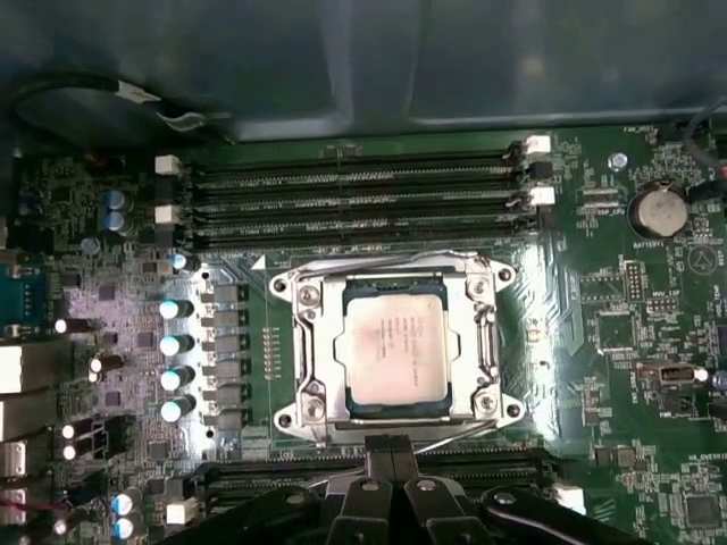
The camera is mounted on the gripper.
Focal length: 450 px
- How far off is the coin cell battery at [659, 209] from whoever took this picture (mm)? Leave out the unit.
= 184
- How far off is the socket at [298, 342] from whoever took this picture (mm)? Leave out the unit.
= 184
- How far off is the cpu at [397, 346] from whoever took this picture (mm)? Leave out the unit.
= 180
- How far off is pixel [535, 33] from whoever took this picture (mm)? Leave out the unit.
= 129
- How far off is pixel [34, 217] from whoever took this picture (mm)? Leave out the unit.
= 193
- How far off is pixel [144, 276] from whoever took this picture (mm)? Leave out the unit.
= 192
